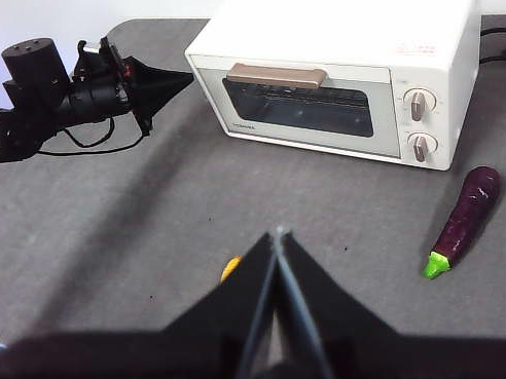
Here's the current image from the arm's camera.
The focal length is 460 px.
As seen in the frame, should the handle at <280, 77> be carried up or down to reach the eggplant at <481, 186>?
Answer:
down
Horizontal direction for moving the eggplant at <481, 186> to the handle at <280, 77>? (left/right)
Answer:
left
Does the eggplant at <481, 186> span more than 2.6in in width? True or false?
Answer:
false
